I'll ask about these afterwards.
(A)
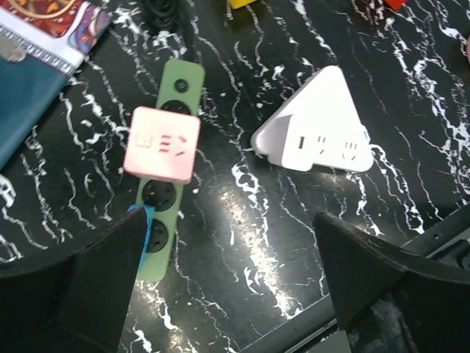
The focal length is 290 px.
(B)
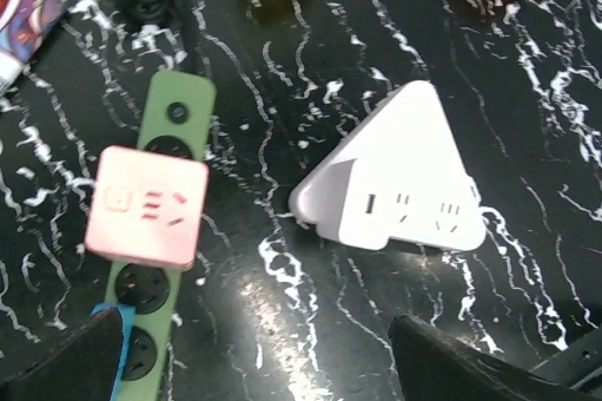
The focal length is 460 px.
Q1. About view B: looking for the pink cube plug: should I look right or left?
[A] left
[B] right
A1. [A] left

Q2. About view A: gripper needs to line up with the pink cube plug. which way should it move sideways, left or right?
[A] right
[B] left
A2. [B] left

